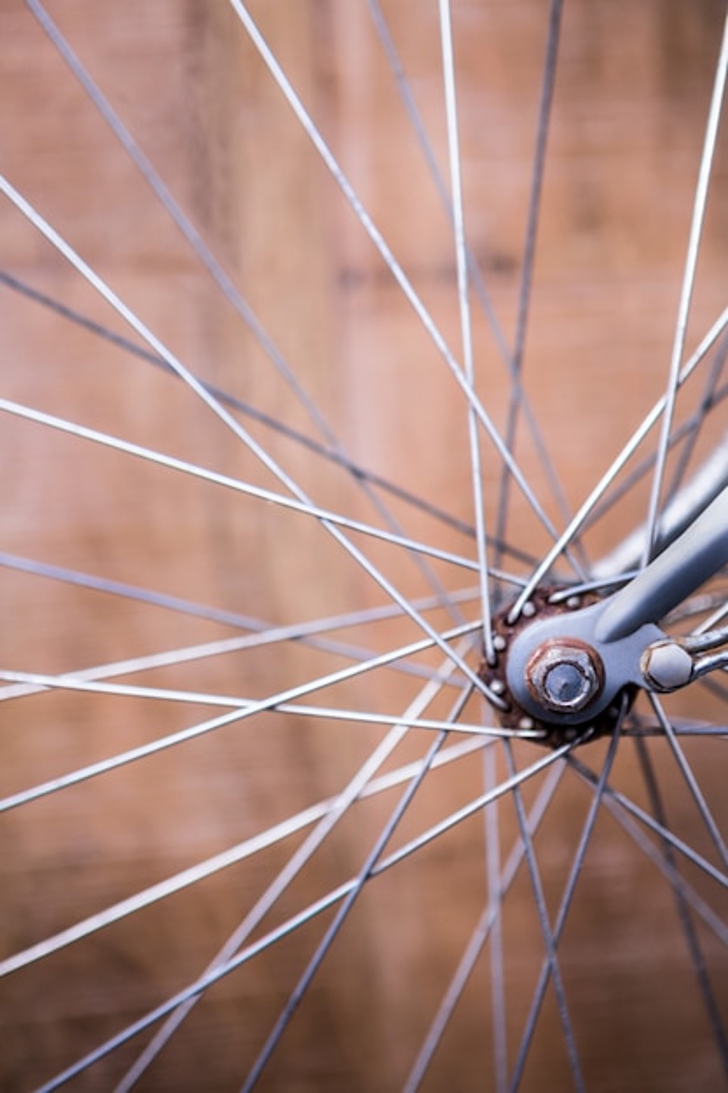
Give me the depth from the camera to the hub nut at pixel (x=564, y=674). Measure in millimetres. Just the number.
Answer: 387
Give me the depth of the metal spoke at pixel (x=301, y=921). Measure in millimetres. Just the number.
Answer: 412
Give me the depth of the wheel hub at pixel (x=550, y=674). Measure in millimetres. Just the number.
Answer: 388
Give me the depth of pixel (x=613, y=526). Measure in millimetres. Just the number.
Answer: 590
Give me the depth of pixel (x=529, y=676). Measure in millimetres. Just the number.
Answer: 392
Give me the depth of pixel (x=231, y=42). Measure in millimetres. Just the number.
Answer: 560
